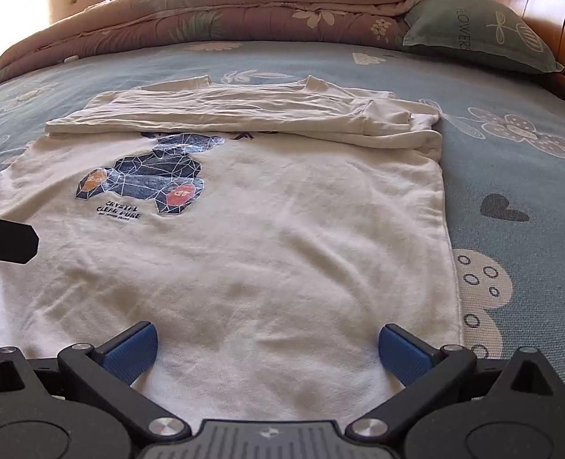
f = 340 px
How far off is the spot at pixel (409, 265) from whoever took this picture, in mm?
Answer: 173 millimeters.
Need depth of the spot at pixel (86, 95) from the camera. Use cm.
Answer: 49 centimeters.
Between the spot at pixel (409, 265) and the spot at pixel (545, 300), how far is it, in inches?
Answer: 4 inches.
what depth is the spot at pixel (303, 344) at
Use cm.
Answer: 14 centimeters.
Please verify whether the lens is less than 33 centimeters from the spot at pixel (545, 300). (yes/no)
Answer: Yes.
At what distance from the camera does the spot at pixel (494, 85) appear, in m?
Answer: 0.57 meters.
